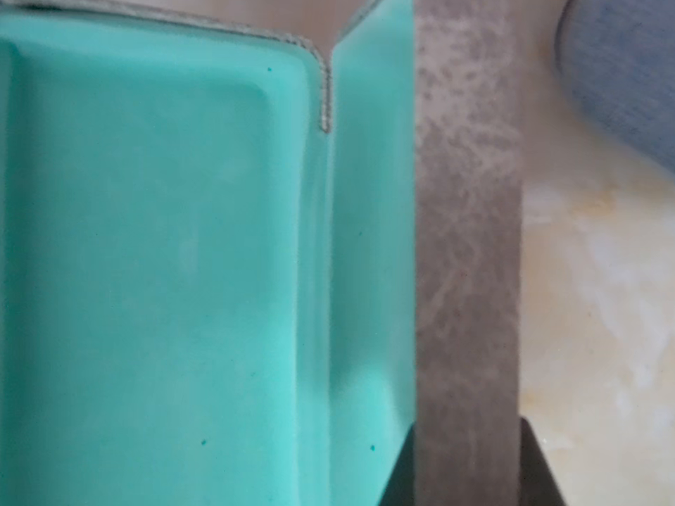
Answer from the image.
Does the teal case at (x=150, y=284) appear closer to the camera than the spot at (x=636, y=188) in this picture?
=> Yes
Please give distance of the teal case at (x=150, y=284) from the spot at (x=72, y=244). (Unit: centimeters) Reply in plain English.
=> Close to 1.6 centimetres.
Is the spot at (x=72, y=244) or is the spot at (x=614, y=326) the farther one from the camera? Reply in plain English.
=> the spot at (x=614, y=326)
